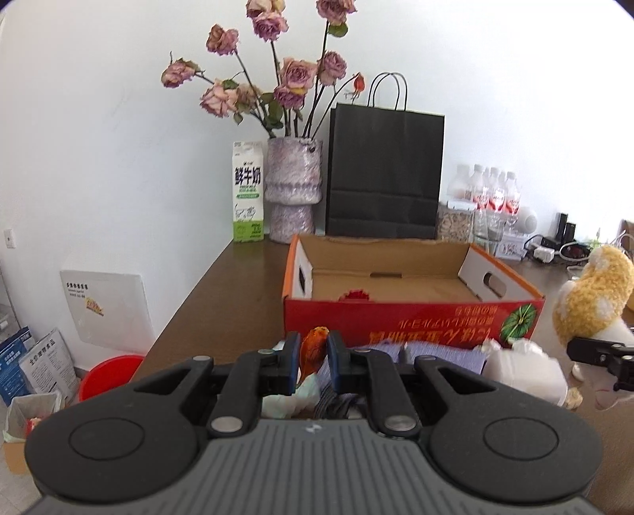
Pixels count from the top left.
| closer: the spot at (354, 424) or the spot at (533, 173) | the spot at (354, 424) |
| depth separation the spot at (151, 433) to the spot at (111, 348) | 89.3cm |
| range to the spot at (482, 174) | 68.7cm |
| measured depth of the spot at (530, 123) | 65.0cm |
